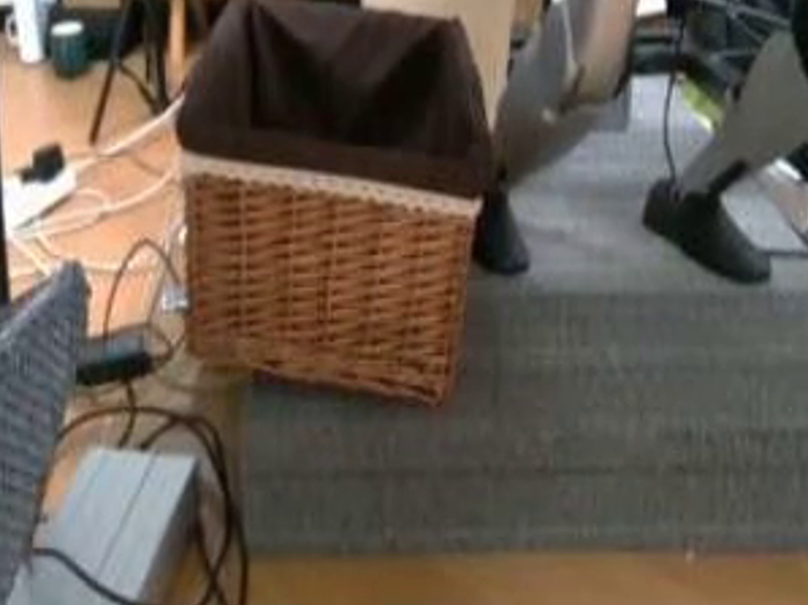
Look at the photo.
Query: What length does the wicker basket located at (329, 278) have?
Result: Around 29 cm.
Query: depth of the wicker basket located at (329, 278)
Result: Around 91 cm.
